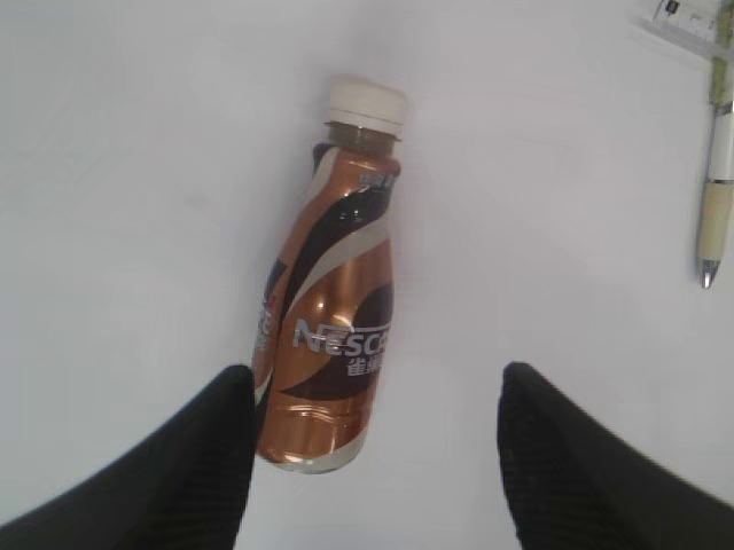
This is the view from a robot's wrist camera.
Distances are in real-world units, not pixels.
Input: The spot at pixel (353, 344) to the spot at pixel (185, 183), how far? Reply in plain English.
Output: Around 4.3 in.
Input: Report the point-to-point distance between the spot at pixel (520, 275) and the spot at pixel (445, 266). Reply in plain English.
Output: Somewhere around 1.5 in.
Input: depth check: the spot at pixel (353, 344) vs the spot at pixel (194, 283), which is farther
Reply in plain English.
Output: The spot at pixel (194, 283) is the more distant one.
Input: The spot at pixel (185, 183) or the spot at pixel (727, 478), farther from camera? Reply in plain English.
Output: I'd go with the spot at pixel (727, 478).
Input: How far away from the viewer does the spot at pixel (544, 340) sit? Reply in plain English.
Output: Close to 11.6 in.
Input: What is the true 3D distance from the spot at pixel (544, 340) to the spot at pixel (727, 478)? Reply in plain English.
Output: roughly 5.8 in
